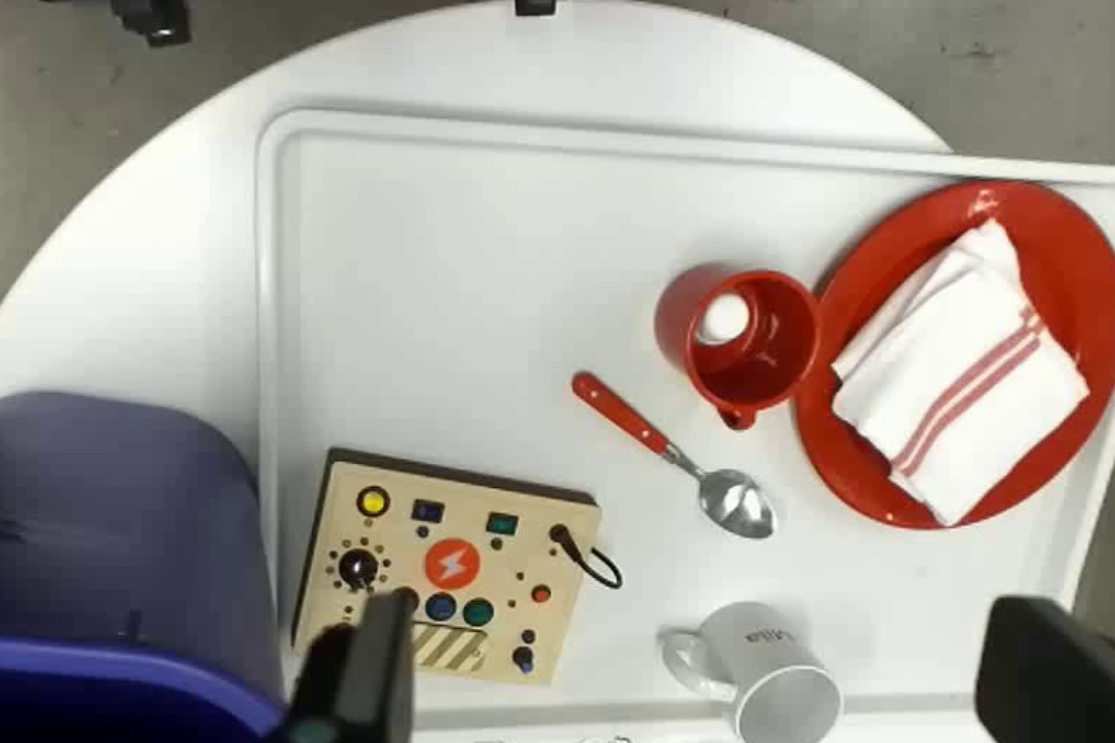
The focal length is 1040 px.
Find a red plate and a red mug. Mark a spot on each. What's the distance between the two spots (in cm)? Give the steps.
Red plate: pixel (1072, 279), depth ≈ 75.0 cm
Red mug: pixel (744, 369), depth ≈ 72.1 cm
Offset in the image plane ≈ 25.3 cm
Depth offset = 75.0 - 72.1 = 2.9 cm
Straight-line distance = √(offset in the image plane² + depth offset²) = √(25.3² + 2.9²) = 25.5 cm
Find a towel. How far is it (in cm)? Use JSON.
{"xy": [966, 386], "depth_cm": 73.9}
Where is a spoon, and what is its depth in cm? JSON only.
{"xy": [731, 500], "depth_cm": 77.7}
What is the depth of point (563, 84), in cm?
66.4
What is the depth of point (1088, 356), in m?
0.775
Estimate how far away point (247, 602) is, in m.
0.490
